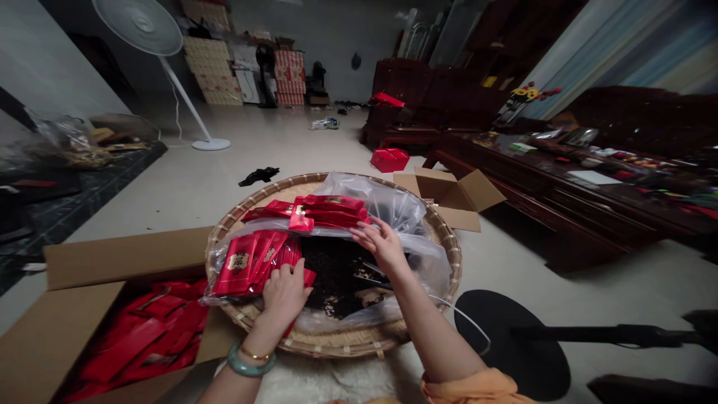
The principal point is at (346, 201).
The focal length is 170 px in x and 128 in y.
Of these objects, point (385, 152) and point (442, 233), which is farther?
point (385, 152)

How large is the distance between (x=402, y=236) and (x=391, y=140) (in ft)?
5.650

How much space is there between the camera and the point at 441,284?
1.325 feet

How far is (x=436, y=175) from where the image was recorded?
118.3 centimetres

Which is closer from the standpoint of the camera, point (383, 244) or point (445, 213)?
point (383, 244)

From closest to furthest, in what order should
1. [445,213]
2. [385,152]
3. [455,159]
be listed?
[445,213] < [455,159] < [385,152]

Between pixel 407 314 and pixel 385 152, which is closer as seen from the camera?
pixel 407 314

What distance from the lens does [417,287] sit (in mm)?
281

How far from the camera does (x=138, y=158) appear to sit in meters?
1.369

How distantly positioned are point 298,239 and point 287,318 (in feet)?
0.737

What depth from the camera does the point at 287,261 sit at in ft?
1.382

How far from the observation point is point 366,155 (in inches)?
82.28

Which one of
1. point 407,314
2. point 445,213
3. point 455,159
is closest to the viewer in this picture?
point 407,314

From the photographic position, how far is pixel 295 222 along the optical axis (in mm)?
407

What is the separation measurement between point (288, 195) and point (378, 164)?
133.3 cm

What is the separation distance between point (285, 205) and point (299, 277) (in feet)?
0.773

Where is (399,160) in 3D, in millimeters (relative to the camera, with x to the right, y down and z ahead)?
(531, -537, 1745)

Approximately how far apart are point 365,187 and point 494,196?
779 millimetres

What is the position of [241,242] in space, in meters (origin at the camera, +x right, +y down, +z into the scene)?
(-0.246, 0.127, 0.408)

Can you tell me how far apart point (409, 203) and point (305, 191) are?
40.6 centimetres

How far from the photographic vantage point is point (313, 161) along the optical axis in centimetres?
198.7

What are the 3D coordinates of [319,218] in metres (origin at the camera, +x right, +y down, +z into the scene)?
(-0.066, 0.056, 0.424)

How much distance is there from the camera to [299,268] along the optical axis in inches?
14.77
